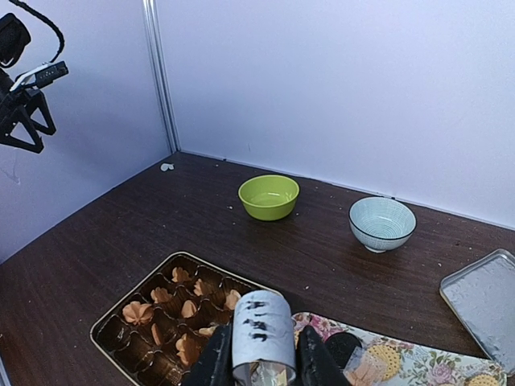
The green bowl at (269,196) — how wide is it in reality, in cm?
10.6
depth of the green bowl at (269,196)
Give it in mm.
555
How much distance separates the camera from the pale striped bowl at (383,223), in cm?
43.7
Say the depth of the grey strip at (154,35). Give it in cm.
70.2
